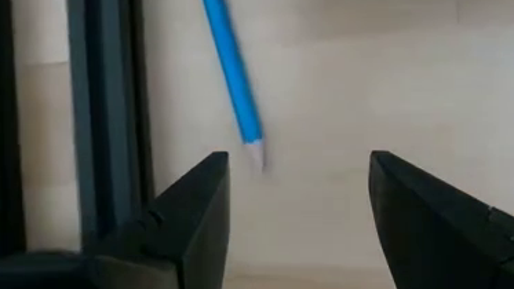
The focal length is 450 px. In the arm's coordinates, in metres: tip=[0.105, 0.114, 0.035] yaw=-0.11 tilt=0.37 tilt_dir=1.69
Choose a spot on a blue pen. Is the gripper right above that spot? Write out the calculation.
Blue pen: pixel (248, 112)
Where the gripper would land: (301, 141)
Offset right in the picture ~ -0.018 m
Offset up in the picture ~ 0.011 m
Picture right, in the arm's axes = (cos(yaw), sin(yaw)) = (cos(-0.11), sin(-0.11)) = (0.994, -0.110)
Picture up, in the arm's axes = (-sin(yaw), cos(yaw)) = (0.110, 0.994)
Move = offset right * picture right + offset up * picture up = -0.018 * (0.994, -0.110) + 0.011 * (0.110, 0.994) = (-0.017, 0.013) m
New position = tip + move = (0.105, 0.114) + (-0.017, 0.013) = (0.088, 0.127) m
Length of the move = sqrt((-0.017)**2 + 0.013**2) = 0.021 m
Lined up (within 0.02 m)? 0.021 >= 0.02, so no
